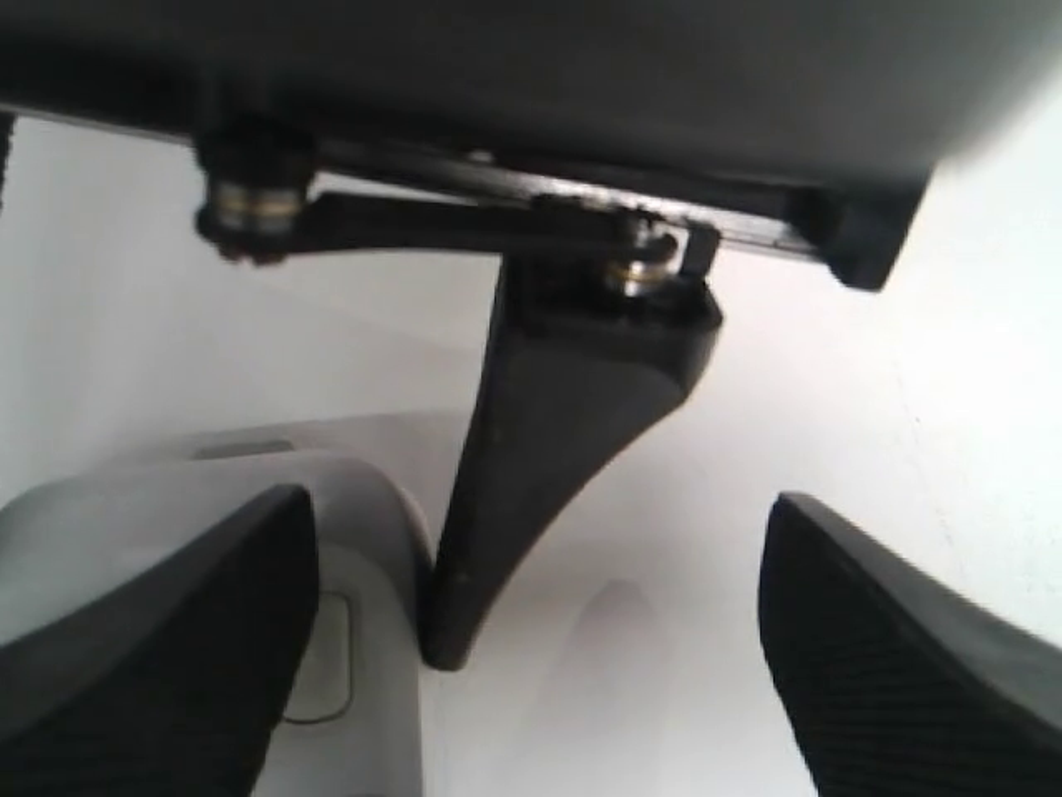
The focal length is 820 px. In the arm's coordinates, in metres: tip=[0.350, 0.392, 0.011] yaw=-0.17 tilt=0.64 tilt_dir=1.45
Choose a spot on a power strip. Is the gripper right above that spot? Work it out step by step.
Power strip: pixel (374, 666)
Going straight down, the gripper lands at: (540, 593)
Gap right in the picture: about -0.023 m
Gap up in the picture: about -0.010 m
Picture right, in the arm's axes = (cos(yaw), sin(yaw)) = (cos(-0.17), sin(-0.17)) = (0.986, -0.169)
Picture up, in the arm's axes = (-sin(yaw), cos(yaw)) = (0.169, 0.986)
Move = gap right * picture right + gap up * picture up = -0.023 * (0.986, -0.169) + (-0.010) * (0.169, 0.986) = (-0.024, -0.006) m
Target = tip + move = (0.350, 0.392) + (-0.024, -0.006) = (0.326, 0.386) m
Length of the move = sqrt((-0.024)^2 + (-0.006)^2) = 0.025 m
Lined up (within 0.02 m)? 0.025 >= 0.02, so no
